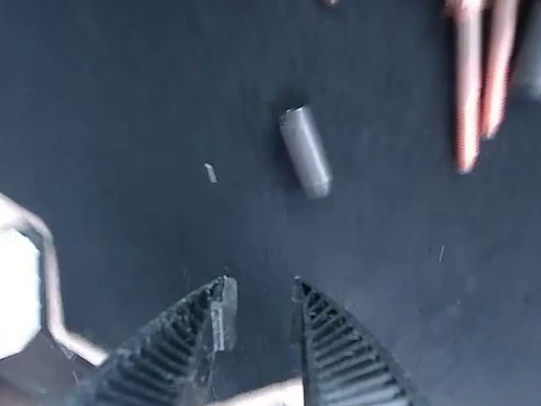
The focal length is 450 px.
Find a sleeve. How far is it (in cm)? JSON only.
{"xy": [306, 151], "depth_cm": 21.6}
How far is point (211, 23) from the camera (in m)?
0.204
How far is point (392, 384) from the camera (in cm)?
9.0
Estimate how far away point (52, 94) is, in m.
0.219
